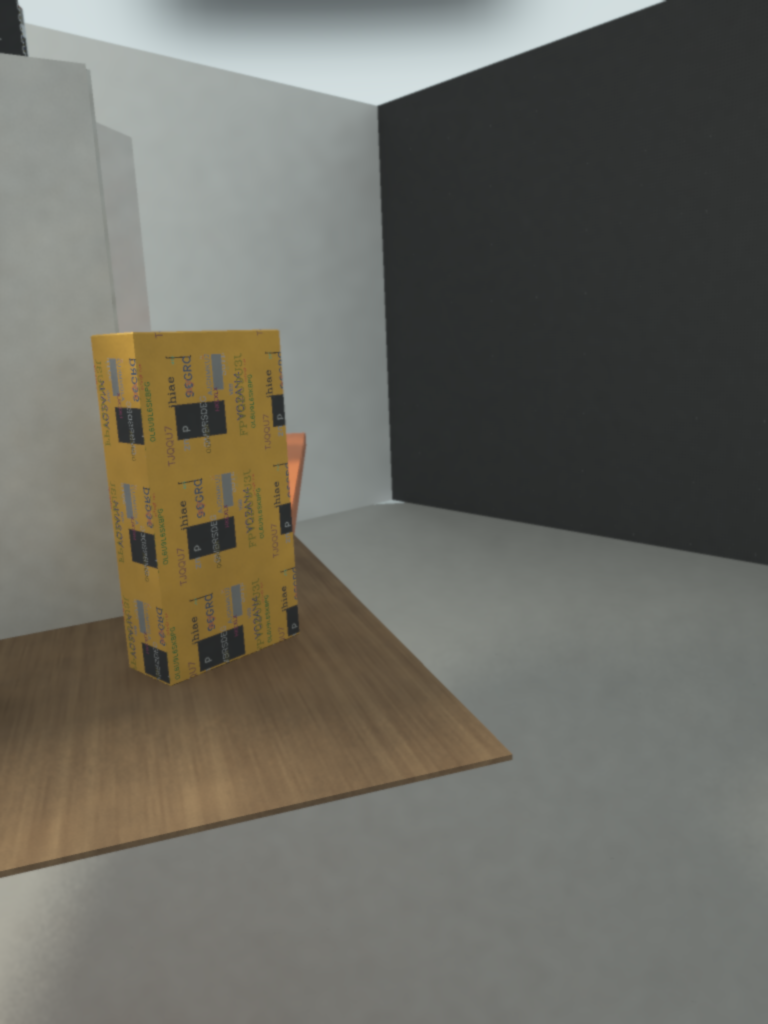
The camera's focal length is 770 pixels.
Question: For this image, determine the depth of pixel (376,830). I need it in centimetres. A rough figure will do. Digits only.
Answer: 173

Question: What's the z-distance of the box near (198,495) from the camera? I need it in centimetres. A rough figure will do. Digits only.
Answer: 39

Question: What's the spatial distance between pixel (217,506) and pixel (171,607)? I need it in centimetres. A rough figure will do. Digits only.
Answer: 6

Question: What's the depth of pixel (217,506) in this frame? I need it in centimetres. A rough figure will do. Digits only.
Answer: 40

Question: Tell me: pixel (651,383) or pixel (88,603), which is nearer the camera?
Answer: pixel (88,603)

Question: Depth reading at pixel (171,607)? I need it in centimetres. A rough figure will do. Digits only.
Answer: 39

